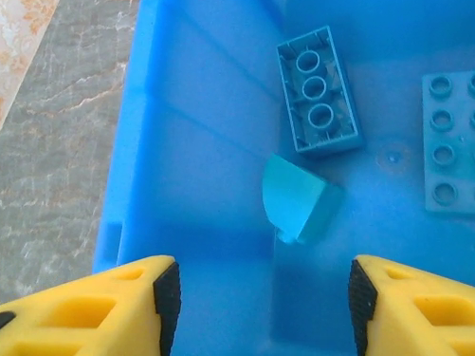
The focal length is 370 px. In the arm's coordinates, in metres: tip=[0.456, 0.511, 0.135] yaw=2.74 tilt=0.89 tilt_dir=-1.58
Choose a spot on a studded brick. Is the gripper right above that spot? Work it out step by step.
Studded brick: at (465, 144)
Going straight down, the gripper lands at: (354, 270)
Offset right in the picture ≈ 0.056 m
Offset up in the picture ≈ 0.050 m
Picture right, in the arm's axes = (cos(yaw), sin(yaw)) = (cos(2.74), sin(2.74)) = (-0.920, 0.391)
Picture up, in the arm's axes = (-sin(yaw), cos(yaw)) = (-0.391, -0.920)
Move = offset right · picture right + offset up · picture up = 0.056 · (-0.920, 0.391) + 0.050 · (-0.391, -0.920) = (-0.071, -0.024) m
Goal = tip + move = (0.456, 0.511) + (-0.071, -0.024) = (0.385, 0.487) m
Length of the move = √((-0.071)² + (-0.024)²) = 0.075 m
Lined up (within 0.02 m)? 0.075 ≥ 0.02, so no
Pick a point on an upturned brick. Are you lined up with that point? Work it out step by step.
Upturned brick: at (317, 93)
Going straight down, the gripper lands at: (354, 270)
Offset right in the picture ≈ -0.008 m
Offset up in the picture ≈ 0.089 m
Picture right, in the arm's axes = (cos(yaw), sin(yaw)) = (cos(2.74), sin(2.74)) = (-0.920, 0.391)
Picture up, in the arm's axes = (-sin(yaw), cos(yaw)) = (-0.391, -0.920)
Move = offset right · picture right + offset up · picture up = -0.008 · (-0.920, 0.391) + 0.089 · (-0.391, -0.920) = (-0.027, -0.085) m
Goal = tip + move = (0.456, 0.511) + (-0.027, -0.085) = (0.429, 0.426) m
Length of the move = √((-0.027)² + (-0.085)²) = 0.089 m
Lined up (within 0.02 m)? 0.089 ≥ 0.02, so no
